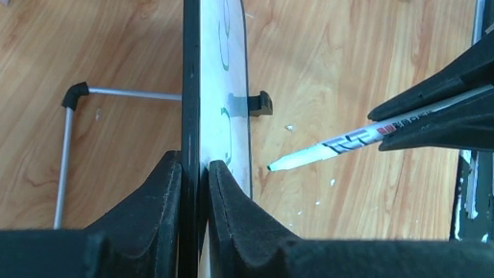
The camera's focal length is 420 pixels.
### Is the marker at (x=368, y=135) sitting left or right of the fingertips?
right

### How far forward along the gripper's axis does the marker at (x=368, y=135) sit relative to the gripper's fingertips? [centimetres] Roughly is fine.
5 centimetres

